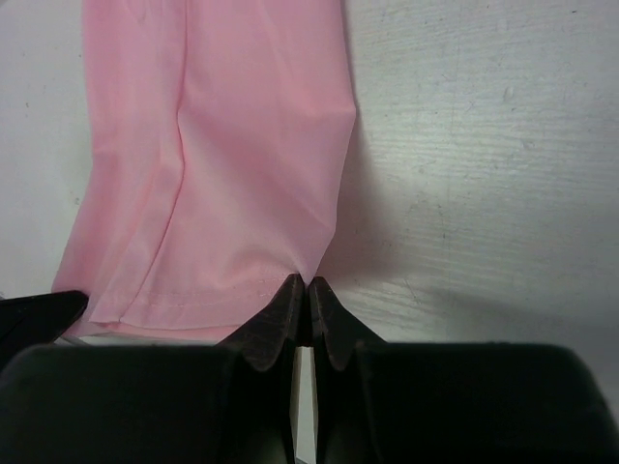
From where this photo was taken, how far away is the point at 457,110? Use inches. Estimated at 6.6 in.
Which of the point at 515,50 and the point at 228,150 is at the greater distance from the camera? The point at 228,150 is deeper.
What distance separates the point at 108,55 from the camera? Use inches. 11.2 in or so.
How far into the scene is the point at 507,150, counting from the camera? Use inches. 6.2 in, roughly.
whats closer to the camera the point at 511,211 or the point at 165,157 Pretty sure it's the point at 511,211.
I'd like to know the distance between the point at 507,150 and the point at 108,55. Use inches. They're about 11.2 in apart.
